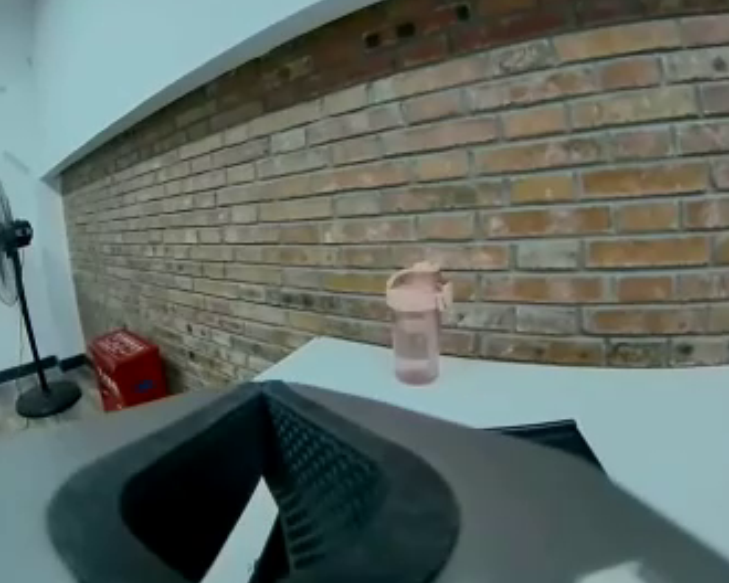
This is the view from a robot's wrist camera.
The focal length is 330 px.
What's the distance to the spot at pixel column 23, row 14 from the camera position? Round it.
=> I'd estimate 1.05 m.
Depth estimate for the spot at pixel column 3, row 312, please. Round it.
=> That's 1.43 m.
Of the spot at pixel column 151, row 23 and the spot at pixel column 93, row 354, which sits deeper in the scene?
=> My answer is the spot at pixel column 93, row 354.
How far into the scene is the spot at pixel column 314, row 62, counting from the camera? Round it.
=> 0.69 m or so.
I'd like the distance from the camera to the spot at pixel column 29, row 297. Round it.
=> The spot at pixel column 29, row 297 sits about 1.59 m away.
